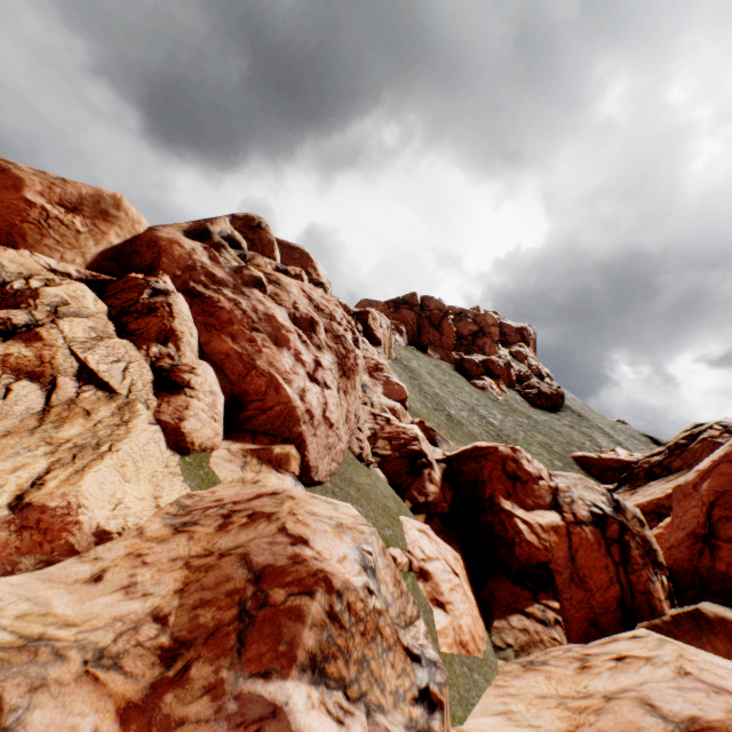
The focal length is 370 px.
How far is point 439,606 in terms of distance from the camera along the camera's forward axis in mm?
9188

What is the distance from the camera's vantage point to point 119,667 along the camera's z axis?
11.3 feet

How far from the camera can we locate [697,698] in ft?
21.1

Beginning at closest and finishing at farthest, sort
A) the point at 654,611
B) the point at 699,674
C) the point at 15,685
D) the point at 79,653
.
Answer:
the point at 15,685, the point at 79,653, the point at 699,674, the point at 654,611

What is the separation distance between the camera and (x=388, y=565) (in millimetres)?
5441

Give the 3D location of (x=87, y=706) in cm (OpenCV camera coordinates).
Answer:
(-239, 293, 315)

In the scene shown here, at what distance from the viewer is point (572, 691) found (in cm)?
780

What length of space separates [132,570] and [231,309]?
7505 mm

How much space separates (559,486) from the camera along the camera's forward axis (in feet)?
48.8

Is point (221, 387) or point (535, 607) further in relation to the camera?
point (535, 607)

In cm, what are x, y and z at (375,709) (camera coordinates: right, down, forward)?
(9, 323, 344)

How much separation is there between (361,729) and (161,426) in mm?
6069

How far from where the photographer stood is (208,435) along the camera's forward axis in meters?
8.03

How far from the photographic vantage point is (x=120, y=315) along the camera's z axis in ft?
28.3

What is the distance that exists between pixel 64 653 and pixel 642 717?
9.05m

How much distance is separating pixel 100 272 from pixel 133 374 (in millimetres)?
4125

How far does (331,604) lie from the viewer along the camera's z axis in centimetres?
396

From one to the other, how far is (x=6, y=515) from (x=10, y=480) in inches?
22.1

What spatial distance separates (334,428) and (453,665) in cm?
631

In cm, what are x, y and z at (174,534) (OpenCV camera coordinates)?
(-276, 243, 527)

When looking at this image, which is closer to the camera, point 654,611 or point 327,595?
point 327,595

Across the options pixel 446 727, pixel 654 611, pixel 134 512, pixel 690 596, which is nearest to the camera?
pixel 446 727
